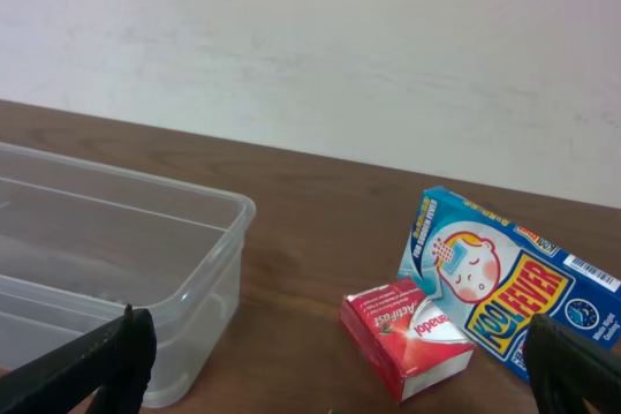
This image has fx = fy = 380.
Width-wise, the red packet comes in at 6.8 cm.
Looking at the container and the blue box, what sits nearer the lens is the blue box.
